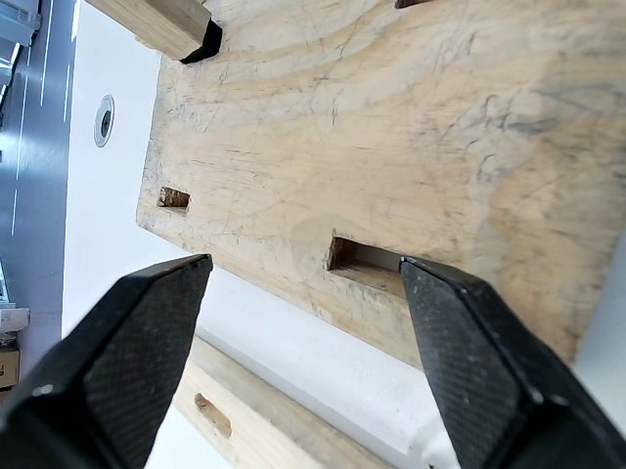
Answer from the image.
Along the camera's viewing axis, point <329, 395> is 12.6 cm out.
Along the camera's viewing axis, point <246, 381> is 15.2 cm out.
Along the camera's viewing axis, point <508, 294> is 7.9 cm out.
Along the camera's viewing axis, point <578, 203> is 7.0 cm out.
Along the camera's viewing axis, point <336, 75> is 11.3 cm out.
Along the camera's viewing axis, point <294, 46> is 12.6 cm out.
